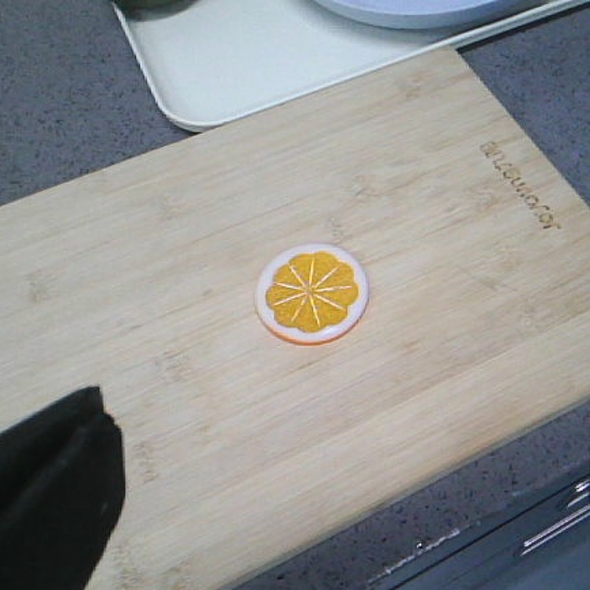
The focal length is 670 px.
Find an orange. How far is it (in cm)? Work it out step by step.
Pixel: (311, 293)
Endpoints: (256, 294), (367, 294)
Span in the image = 367 − 256 = 111 px
Actual span ≈ 5.5 cm
Distance = focal length × actual span ÷ span in the image = 670 × 5.5 ÷ 111 = 33.2 cm
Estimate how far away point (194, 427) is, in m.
0.304
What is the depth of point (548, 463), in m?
0.304
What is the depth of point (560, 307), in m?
0.331
